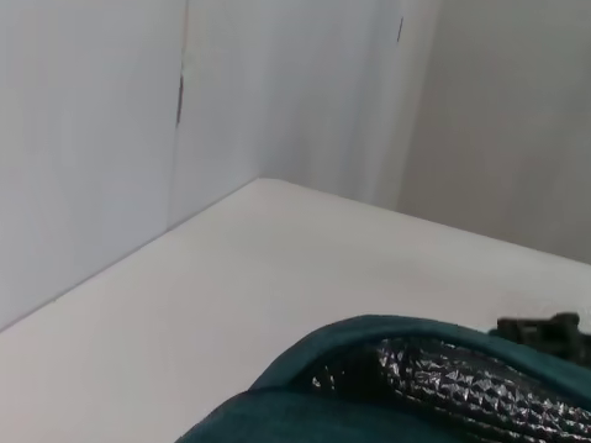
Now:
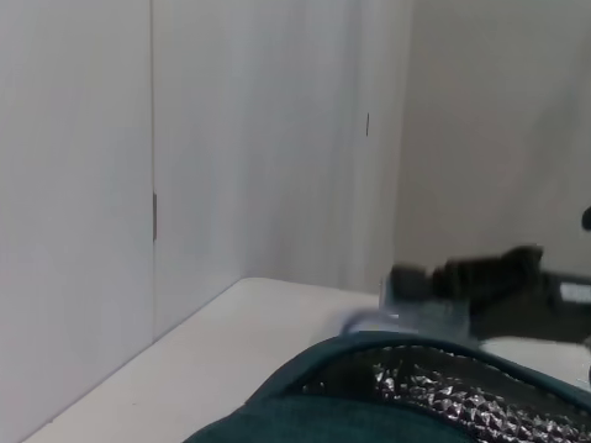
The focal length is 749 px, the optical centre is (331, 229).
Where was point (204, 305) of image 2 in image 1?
[217, 201]
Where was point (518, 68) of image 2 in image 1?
out of view
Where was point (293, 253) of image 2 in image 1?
[309, 159]
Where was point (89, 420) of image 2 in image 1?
[97, 300]
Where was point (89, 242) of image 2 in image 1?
[111, 123]
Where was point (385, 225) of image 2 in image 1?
[402, 141]
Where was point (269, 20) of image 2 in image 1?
out of view
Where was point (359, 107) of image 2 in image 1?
[393, 15]
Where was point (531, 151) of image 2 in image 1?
[560, 81]
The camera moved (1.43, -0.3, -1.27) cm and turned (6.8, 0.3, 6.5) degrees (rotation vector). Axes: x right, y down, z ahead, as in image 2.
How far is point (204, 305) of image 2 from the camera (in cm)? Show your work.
Match in image 1: (217, 201)
Lens distortion: small
Corrected for the turn = (217, 201) rotated by (-6.8, -0.3, -6.5) degrees = (215, 303)
Shift in x = 215 - 204 = 11 px
Pixels from centre = 215 - 331 = -116 px
Depth = (focal length · move right - pixels from centre · move ahead) / shift = (749 · 1.43 - (-116) · (-1.27)) / 11 = (1071.07 - 147.32) / 11 = 923.75 / 11 = 84.0 cm
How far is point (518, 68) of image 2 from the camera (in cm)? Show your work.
Match in image 1: out of view, so can't triangulate
Estimated depth ≈ 172.4 cm
